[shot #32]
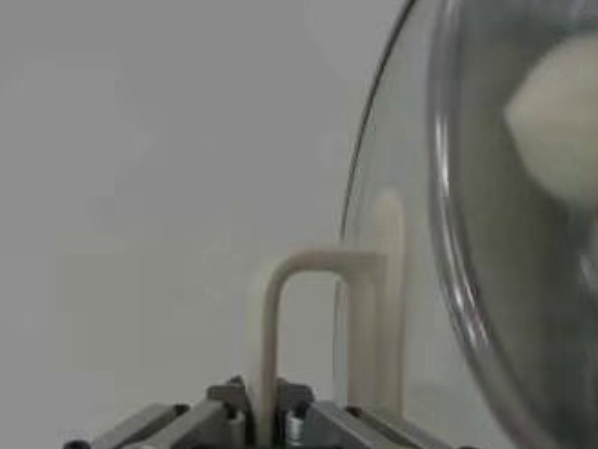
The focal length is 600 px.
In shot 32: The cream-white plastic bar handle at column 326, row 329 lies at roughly twenty inches from the camera.
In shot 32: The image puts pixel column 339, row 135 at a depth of twenty inches.
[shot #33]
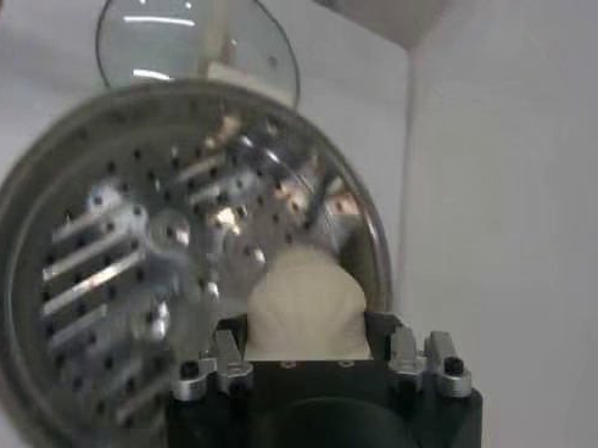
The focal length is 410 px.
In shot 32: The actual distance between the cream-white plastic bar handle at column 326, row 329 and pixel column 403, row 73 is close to nine inches.
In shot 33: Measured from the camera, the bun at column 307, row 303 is nine inches away.
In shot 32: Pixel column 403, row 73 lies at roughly twenty inches from the camera.
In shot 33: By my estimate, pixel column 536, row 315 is sixteen inches from the camera.
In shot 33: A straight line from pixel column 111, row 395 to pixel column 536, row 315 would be sixteen inches long.
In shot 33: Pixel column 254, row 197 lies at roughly fifteen inches from the camera.
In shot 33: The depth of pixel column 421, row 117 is twenty-seven inches.
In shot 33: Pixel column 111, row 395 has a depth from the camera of twelve inches.
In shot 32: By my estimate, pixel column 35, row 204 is nineteen inches from the camera.
